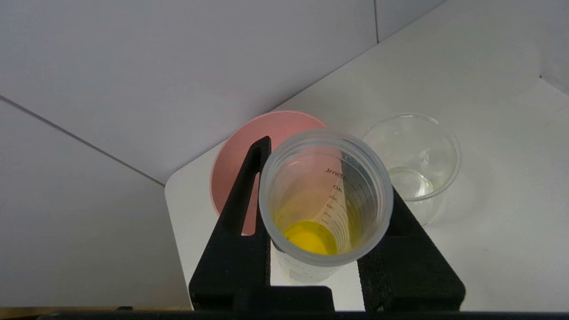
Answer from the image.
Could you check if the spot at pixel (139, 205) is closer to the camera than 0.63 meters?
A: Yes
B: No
A: Yes
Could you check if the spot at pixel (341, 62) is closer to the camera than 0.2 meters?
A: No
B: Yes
A: No
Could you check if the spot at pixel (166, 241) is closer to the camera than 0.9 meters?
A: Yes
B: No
A: Yes
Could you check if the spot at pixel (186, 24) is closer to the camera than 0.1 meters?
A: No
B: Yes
A: No
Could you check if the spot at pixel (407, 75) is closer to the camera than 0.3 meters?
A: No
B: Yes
A: No
